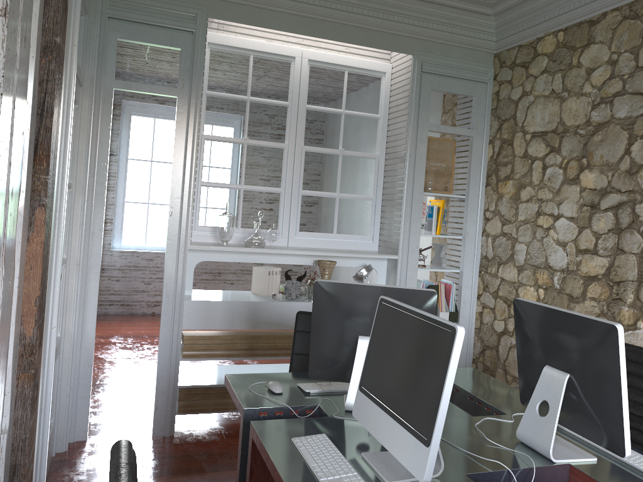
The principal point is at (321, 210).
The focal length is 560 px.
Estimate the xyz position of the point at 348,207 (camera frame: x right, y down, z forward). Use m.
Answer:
(0.21, -0.02, 4.27)

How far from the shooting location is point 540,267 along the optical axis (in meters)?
3.63

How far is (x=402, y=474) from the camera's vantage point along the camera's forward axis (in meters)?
1.63

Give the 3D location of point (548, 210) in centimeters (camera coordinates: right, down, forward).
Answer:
(147, 0, 359)

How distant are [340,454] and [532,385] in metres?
0.80

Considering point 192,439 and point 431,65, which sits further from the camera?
point 431,65

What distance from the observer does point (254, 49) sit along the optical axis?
3.97 m

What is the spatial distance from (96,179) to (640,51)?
3170mm

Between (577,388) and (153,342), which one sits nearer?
(577,388)

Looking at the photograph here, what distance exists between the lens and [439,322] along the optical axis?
155cm

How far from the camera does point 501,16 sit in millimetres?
3998

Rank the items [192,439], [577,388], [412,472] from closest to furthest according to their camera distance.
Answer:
1. [412,472]
2. [577,388]
3. [192,439]

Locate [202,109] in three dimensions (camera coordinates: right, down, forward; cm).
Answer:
(-83, -70, 386)

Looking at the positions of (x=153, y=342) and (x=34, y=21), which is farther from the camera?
(x=153, y=342)

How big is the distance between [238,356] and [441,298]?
1.58 metres

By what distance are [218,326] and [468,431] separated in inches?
78.5

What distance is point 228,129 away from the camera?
395cm

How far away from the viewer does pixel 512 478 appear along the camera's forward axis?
1.73 metres

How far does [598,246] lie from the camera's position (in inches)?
126

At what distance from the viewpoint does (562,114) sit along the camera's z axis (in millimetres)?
3532

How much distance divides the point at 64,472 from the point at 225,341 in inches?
44.5

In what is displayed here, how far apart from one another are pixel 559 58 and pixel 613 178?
0.94 metres

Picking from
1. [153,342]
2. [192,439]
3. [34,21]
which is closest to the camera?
[34,21]
